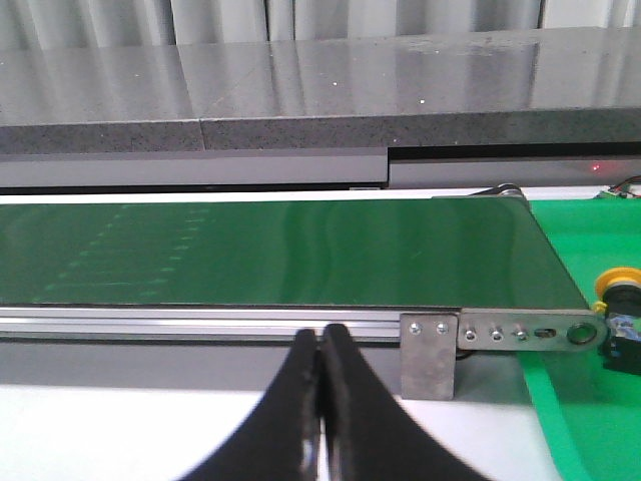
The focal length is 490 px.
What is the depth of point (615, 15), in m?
0.933
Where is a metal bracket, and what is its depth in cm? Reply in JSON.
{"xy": [431, 353], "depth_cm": 29.9}
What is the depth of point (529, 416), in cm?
30.1
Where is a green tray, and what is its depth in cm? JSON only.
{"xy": [586, 422], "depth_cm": 29.0}
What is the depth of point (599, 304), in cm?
34.0
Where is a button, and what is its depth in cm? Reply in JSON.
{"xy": [618, 304], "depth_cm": 33.7}
